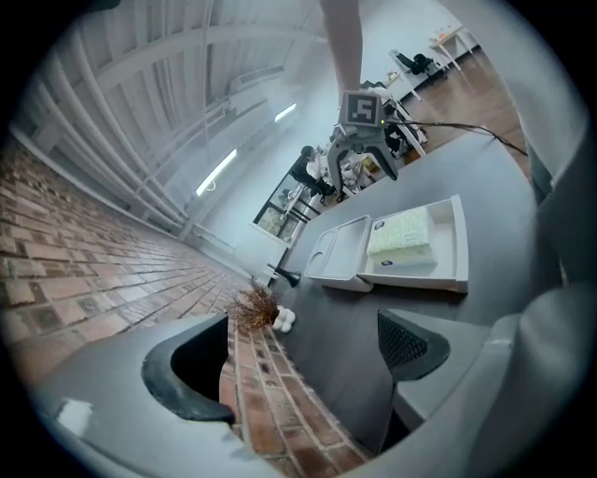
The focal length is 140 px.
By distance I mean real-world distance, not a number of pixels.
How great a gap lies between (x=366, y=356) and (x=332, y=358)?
0.104m

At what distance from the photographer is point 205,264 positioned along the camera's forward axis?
1.663m

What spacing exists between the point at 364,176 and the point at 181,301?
102.57 inches

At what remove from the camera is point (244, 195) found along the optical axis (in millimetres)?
3808

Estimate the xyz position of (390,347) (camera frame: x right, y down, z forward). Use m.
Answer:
(0.065, 0.079, 0.078)

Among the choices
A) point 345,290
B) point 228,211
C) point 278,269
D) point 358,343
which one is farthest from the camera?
point 228,211

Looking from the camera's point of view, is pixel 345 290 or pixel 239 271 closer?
pixel 345 290

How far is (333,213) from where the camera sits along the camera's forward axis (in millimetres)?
844

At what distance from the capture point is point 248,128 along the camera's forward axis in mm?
2874

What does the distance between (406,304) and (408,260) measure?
94 millimetres

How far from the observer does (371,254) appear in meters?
0.286

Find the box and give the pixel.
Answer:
[448, 267]

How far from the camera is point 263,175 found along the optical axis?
399.2 cm

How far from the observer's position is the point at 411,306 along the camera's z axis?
0.222m

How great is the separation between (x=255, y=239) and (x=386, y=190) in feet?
12.463

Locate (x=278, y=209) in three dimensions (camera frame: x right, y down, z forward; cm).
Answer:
(-71.3, -94.3, 435.9)

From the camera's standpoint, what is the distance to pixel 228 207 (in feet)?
11.886

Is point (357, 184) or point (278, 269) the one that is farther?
point (357, 184)
